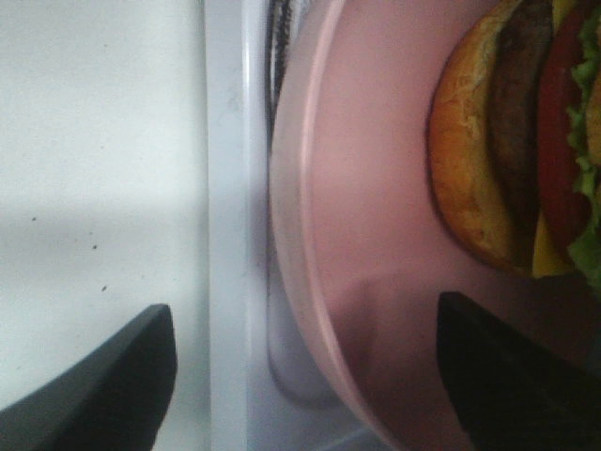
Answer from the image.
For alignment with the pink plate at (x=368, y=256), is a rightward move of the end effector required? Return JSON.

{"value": true}

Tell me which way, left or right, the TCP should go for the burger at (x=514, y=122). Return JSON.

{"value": "right"}

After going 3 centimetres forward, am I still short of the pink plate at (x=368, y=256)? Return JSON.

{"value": true}

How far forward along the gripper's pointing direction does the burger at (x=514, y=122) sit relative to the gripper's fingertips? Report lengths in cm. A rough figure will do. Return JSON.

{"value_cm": 4}

